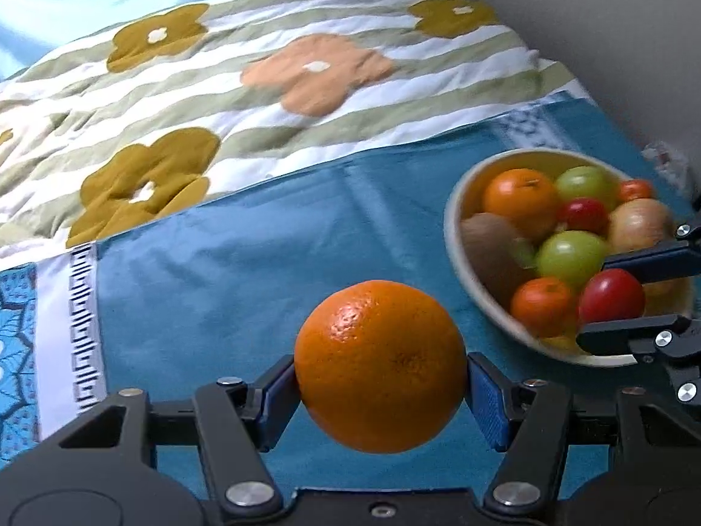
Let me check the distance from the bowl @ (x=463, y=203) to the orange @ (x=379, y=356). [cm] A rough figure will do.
22 centimeters
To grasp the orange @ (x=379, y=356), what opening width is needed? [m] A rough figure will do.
0.05 meters
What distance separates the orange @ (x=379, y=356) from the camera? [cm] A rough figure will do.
12 centimeters
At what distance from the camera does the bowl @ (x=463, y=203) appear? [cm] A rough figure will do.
33 centimeters
